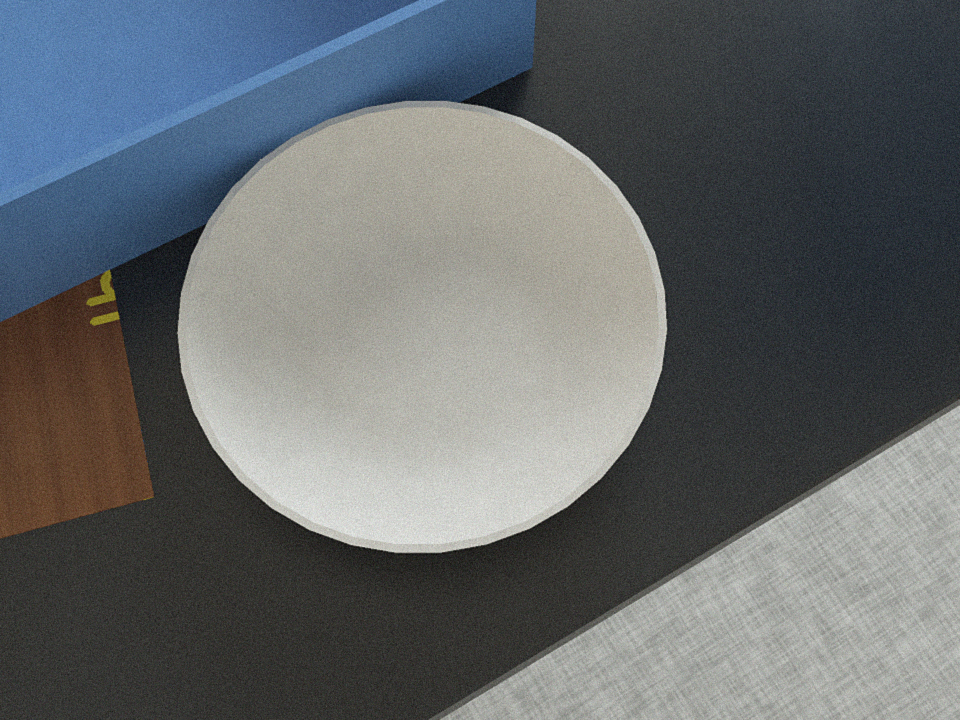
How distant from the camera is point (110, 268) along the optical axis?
519mm

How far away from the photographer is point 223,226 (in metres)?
0.491

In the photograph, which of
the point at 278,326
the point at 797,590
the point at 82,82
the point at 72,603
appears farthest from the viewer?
the point at 797,590

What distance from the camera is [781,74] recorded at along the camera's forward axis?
551mm

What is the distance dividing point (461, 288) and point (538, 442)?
7.4 centimetres

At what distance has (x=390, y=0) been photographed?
56.2 centimetres

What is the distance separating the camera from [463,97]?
54.5 centimetres

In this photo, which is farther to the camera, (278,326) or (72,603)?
(278,326)

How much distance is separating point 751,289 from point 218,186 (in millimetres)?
223

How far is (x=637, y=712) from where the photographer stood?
1325 mm

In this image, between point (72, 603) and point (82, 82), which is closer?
point (72, 603)

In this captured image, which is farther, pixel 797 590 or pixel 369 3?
pixel 797 590

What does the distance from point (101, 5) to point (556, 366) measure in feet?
0.876

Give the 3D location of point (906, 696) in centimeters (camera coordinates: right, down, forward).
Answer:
(45.6, 35.9, 132.9)

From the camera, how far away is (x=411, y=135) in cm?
51.2

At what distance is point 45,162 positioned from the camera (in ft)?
1.752

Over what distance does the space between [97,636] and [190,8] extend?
0.915ft

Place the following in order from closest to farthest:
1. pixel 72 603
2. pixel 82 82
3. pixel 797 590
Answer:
pixel 72 603 → pixel 82 82 → pixel 797 590

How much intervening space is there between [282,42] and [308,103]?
8.0 centimetres

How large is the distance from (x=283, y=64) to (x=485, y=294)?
12.2cm

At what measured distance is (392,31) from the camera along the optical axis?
1.560 ft

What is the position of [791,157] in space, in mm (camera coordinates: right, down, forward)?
(134, -87, 536)

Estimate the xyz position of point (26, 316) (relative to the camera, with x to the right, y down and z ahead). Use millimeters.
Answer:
(-187, -18, 512)
